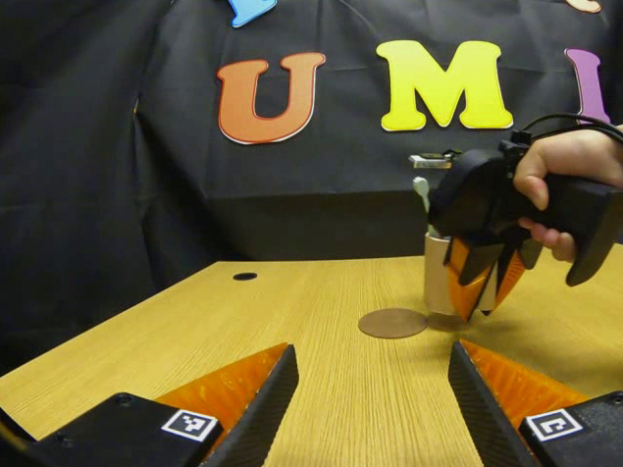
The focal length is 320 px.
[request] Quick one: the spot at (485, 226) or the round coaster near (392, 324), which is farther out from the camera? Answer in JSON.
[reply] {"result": "round coaster near (392, 324)"}
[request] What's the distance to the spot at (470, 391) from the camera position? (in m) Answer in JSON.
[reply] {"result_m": 0.100}
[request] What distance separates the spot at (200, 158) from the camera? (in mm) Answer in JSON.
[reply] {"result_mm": 743}
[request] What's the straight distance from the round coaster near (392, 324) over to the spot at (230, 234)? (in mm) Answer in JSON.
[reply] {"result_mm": 529}
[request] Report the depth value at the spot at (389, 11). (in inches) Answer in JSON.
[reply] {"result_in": 25.9}
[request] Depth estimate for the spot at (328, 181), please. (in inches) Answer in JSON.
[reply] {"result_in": 28.2}
